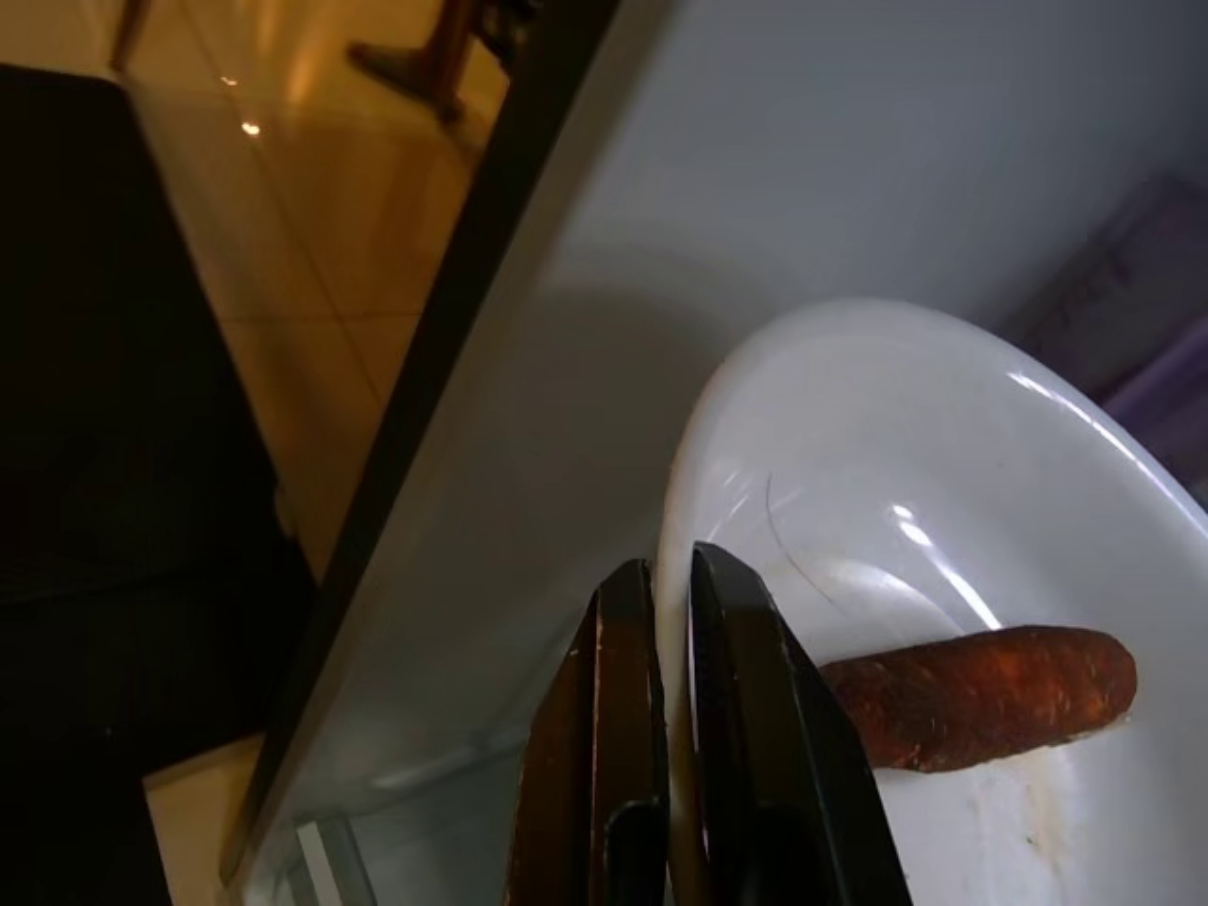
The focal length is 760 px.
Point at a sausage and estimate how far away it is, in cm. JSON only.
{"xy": [982, 701], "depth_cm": 13.7}
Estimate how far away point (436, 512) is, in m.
0.265
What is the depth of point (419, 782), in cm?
52.7
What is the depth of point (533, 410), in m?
0.239
